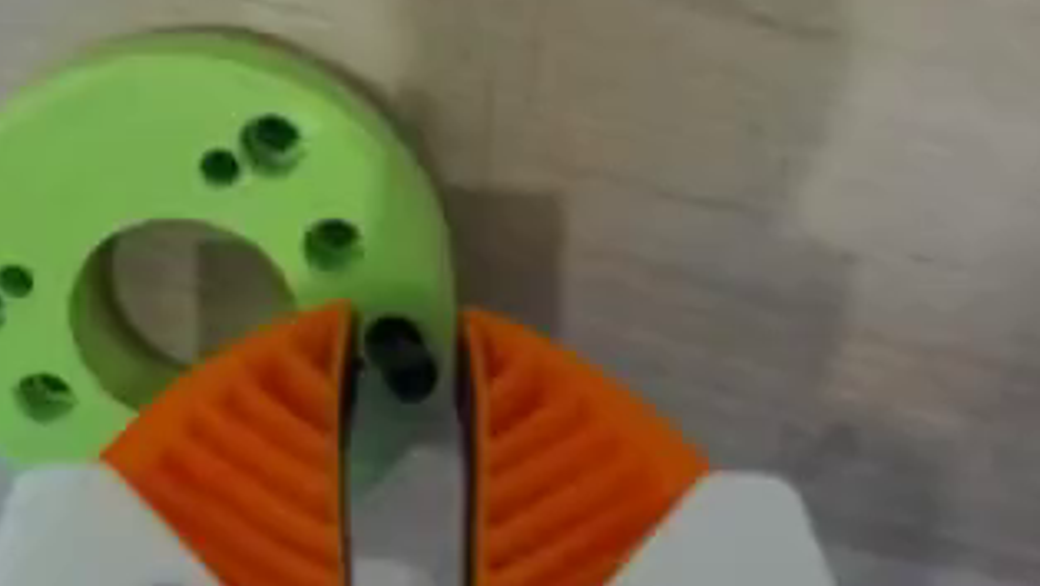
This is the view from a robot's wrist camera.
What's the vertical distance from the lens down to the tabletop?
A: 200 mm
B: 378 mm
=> A: 200 mm
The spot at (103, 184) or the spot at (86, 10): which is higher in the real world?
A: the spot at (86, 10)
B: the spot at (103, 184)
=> B: the spot at (103, 184)
